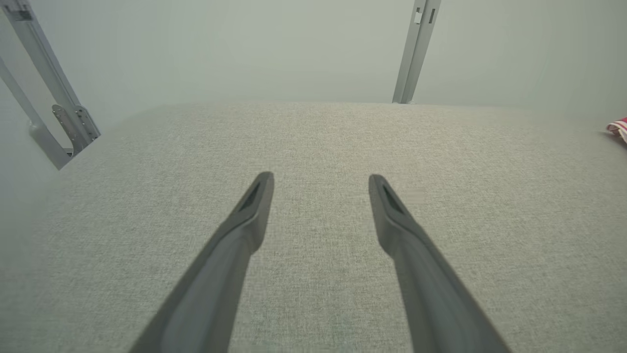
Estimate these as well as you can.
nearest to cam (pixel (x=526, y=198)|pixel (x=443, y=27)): Pixel (x=526, y=198)
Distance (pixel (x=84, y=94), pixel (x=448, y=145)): 852mm
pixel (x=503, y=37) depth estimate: 628mm
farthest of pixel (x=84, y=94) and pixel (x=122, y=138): Pixel (x=84, y=94)
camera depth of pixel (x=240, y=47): 600mm
